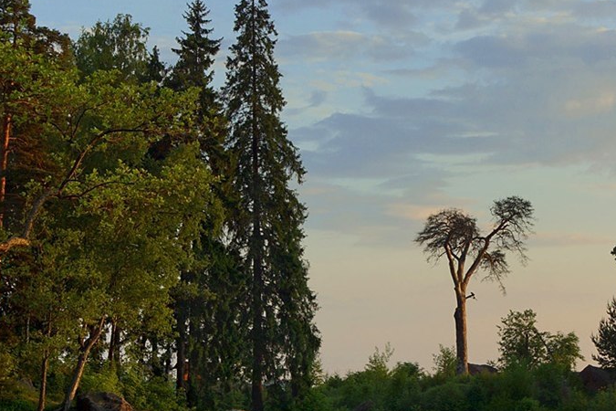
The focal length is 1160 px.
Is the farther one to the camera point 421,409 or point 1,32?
point 421,409

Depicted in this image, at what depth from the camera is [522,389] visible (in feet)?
219

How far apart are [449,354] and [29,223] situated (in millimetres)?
46481

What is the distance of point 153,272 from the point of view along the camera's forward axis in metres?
50.9

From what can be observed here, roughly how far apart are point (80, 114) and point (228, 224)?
92.8 ft

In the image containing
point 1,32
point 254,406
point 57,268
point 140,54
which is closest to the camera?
point 1,32

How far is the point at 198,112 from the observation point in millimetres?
61429

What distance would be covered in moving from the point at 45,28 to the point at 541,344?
40.8 m

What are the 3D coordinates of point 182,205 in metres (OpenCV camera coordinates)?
(-5.60, 0.03, 52.48)

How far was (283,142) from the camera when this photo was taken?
213ft

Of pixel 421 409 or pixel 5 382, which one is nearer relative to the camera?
pixel 5 382

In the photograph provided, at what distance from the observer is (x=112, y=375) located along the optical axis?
54.8 meters

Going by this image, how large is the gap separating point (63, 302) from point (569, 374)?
34582mm

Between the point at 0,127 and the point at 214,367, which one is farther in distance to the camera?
the point at 214,367

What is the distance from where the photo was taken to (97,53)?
231ft

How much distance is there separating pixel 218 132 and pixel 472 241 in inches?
914

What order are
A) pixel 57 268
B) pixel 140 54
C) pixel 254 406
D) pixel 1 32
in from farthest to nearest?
pixel 140 54 > pixel 254 406 > pixel 57 268 > pixel 1 32

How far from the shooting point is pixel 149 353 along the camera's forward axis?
200ft

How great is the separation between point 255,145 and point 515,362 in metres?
21.6

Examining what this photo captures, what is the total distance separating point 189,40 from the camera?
65280mm

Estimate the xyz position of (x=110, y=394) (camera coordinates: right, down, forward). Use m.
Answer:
(-8.39, 8.06, 50.22)

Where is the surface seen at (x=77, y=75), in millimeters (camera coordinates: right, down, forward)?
(-6903, -3899, 35659)

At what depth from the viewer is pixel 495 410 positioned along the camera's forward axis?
65.3 m
